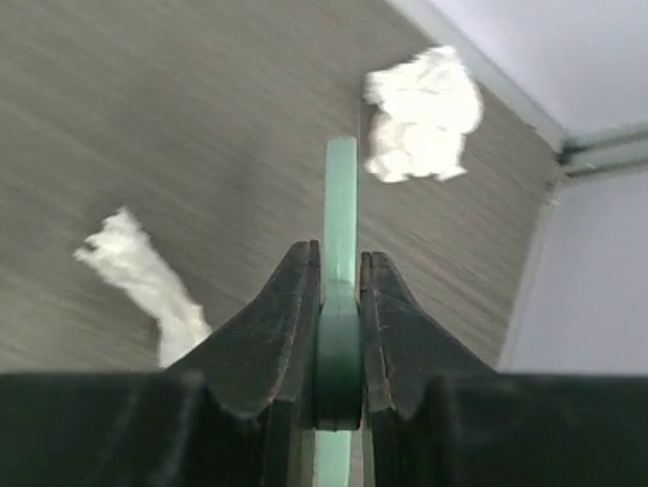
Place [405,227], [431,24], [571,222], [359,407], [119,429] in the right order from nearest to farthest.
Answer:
1. [119,429]
2. [359,407]
3. [405,227]
4. [431,24]
5. [571,222]

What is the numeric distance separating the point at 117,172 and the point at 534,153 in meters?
0.323

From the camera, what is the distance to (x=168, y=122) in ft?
1.154

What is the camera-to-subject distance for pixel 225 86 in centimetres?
37.1

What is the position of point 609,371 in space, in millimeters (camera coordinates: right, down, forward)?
(194, 87, 457)

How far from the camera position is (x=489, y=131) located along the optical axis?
487 mm

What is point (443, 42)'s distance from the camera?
18.64 inches

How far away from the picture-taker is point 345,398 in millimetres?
104

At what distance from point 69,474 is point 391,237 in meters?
0.400

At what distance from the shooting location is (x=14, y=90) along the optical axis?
0.311m

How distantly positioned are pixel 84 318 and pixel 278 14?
0.204m

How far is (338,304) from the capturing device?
0.363 ft

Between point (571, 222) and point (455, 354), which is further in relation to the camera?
point (571, 222)

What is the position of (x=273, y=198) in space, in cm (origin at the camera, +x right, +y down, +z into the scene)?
(-2.8, -2.6, 38.3)

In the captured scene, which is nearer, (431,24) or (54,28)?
(54,28)

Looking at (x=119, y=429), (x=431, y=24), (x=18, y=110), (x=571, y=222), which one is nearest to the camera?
(x=119, y=429)

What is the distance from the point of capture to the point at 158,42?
1.153 feet

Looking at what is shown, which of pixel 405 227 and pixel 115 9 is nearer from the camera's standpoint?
pixel 115 9

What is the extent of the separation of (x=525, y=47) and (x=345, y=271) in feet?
1.409

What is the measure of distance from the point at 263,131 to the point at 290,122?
0.063ft

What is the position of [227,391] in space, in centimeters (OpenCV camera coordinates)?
(-1.0, 1.6, 7.3)

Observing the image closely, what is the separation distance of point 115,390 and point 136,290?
30.7 cm

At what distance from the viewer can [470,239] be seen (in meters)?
0.468
